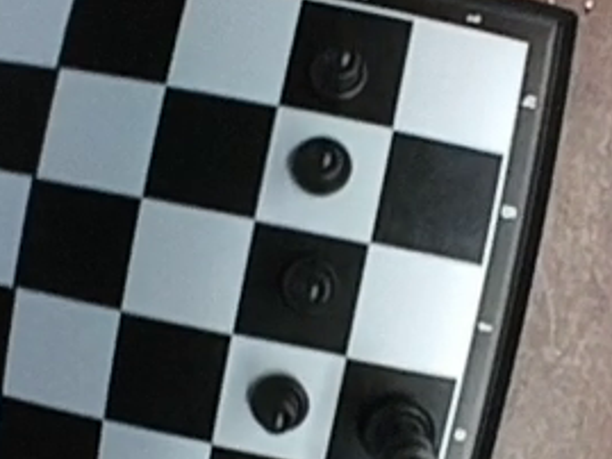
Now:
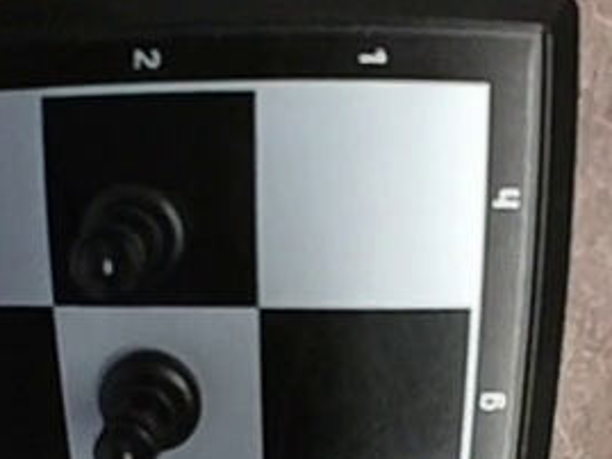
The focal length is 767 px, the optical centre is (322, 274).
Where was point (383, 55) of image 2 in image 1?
[479, 18]
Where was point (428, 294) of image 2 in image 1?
[481, 143]
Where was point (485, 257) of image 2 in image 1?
[514, 133]
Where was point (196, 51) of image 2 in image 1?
out of view
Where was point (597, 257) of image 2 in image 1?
[573, 167]
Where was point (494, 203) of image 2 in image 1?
[522, 103]
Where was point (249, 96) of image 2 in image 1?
[409, 23]
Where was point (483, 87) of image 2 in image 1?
[525, 44]
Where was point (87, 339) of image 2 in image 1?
[293, 127]
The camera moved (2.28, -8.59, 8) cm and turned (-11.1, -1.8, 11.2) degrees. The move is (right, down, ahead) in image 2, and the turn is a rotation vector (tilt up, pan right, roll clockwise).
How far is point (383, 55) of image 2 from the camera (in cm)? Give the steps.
In image 1: (479, 18)
Lens distortion: too large to triangulate
Estimated depth: about 10.4 cm
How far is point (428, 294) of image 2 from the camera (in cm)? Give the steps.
In image 1: (481, 143)
Lens distortion: small
With the camera's turn undone = (481, 143) rotated by (11.1, 1.8, -11.2) degrees = (471, -51)
Disparity in y = -51 - 294 = -345 px
Pixels from centre = -51 - 274 = -325 px
Depth = (focal length * move down - pixels from centre * move ahead) / disparity = (767 * (-8.59) - (-325) * 8) / (-345) = (-6588.53 - (-2600)) / (-345) = -3988.53 / (-345) = 11.6 cm
